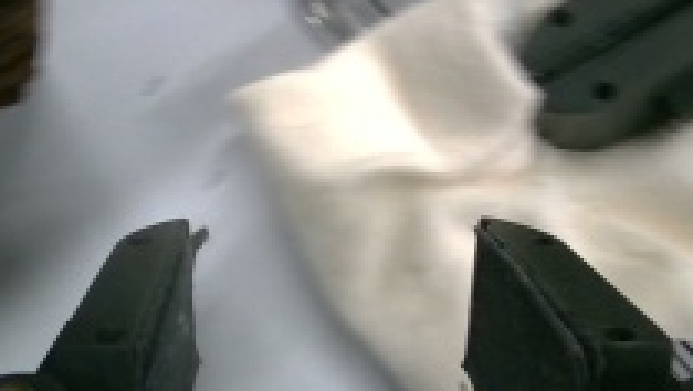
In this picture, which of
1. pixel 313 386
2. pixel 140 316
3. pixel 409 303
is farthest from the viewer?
pixel 313 386

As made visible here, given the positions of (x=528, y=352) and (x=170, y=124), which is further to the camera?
(x=170, y=124)

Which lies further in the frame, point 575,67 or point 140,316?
point 575,67

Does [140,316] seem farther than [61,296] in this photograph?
No

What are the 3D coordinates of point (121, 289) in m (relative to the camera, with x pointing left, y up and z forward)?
(0.025, -0.010, 0.076)

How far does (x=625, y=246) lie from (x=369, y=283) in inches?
1.58

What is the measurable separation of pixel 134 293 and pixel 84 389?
0.044ft

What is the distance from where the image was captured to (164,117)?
136mm

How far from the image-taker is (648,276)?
0.117 metres

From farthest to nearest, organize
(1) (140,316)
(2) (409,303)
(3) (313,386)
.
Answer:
(3) (313,386)
(2) (409,303)
(1) (140,316)

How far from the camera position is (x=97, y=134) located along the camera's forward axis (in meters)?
0.130

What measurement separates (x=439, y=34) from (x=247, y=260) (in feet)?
0.174

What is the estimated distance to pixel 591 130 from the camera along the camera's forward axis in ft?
0.365

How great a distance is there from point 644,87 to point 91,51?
96 mm

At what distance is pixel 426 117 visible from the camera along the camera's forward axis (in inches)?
4.33

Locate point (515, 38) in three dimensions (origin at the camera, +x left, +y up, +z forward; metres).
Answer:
(-0.025, 0.024, 0.115)

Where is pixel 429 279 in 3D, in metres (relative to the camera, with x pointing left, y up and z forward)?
(-0.012, -0.013, 0.107)

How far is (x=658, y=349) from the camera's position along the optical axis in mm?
67

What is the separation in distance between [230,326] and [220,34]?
0.060 m

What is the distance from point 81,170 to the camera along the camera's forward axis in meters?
0.127

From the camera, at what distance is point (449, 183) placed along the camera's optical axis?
0.351 feet

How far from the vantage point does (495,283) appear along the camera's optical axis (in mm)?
85

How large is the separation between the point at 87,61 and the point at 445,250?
0.253 ft
